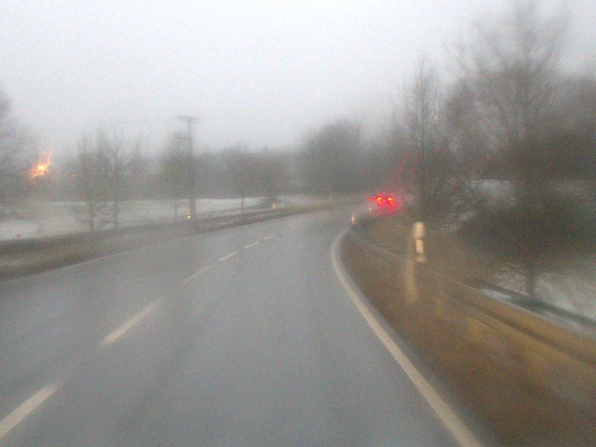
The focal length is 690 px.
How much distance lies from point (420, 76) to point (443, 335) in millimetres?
27958

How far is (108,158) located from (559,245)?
77.6 ft

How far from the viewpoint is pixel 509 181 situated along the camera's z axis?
19.9 m

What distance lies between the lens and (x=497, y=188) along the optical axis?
18.5 m

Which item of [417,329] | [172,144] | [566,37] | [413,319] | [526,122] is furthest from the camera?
[172,144]

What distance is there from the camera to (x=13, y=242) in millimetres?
15241

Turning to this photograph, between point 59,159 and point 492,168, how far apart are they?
77.4 ft

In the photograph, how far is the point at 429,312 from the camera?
11237 millimetres

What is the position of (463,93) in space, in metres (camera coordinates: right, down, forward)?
(4.56, -3.43, 19.24)

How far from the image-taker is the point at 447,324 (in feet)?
32.9

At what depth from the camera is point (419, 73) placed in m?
35.3

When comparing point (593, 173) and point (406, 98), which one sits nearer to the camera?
point (593, 173)

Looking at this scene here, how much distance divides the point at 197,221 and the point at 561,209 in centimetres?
1965

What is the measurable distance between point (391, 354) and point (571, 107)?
12365mm

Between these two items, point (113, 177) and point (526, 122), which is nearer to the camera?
point (526, 122)

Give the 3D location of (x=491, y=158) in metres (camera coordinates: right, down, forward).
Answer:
(5.43, -1.73, 19.55)

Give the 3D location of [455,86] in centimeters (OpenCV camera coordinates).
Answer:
(441, -365, 1942)

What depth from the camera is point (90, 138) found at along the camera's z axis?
3492 centimetres

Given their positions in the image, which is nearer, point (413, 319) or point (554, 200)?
point (413, 319)

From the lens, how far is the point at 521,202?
16.9 m

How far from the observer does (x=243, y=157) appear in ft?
209

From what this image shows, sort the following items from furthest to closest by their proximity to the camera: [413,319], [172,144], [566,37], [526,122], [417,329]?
[172,144] > [526,122] > [566,37] > [413,319] > [417,329]

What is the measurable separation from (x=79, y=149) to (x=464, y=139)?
71.3ft
